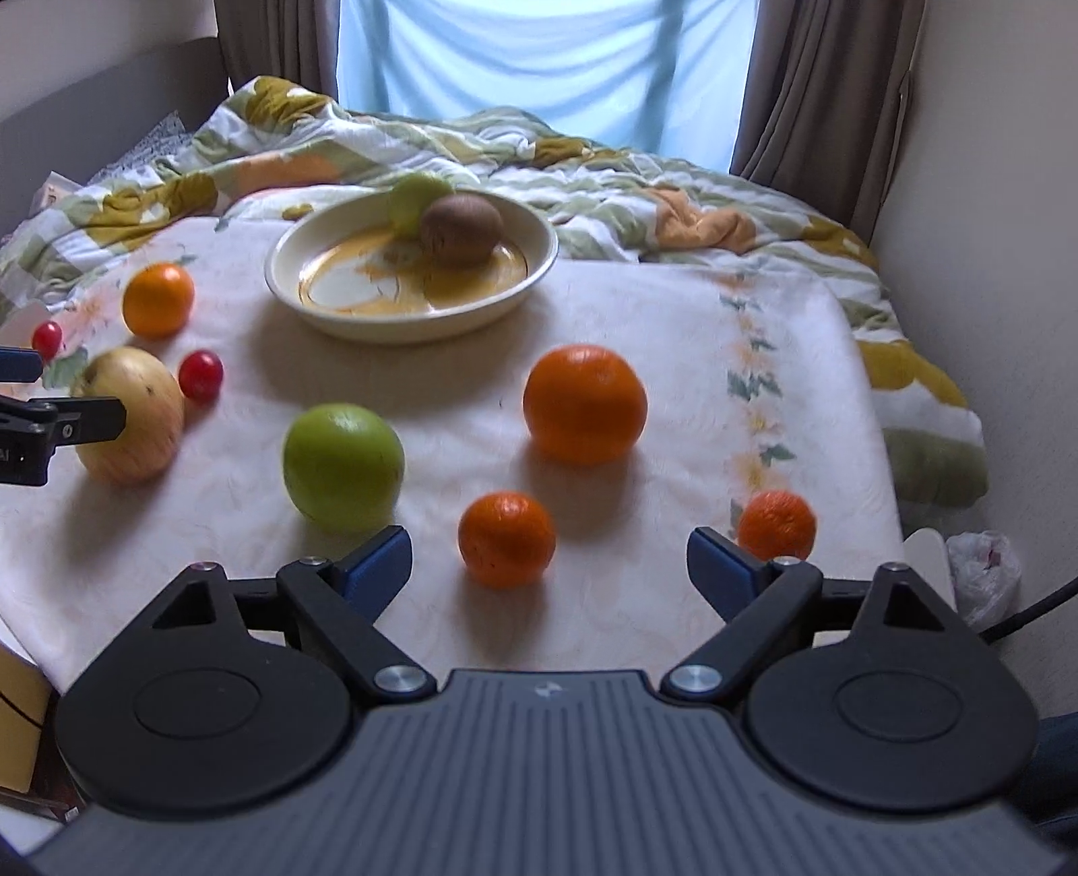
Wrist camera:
the orange-coloured fruit @ (585, 403) width (real) ... 5.6 cm
farther of the small red fruit @ (200, 375) and the mandarin @ (776, 524) ... the small red fruit
measured distance the mandarin @ (776, 524) to the orange-coloured fruit @ (585, 403) ... 9.6 cm
farther of the bowl and the orange-coloured fruit @ (585, 403) ... the bowl
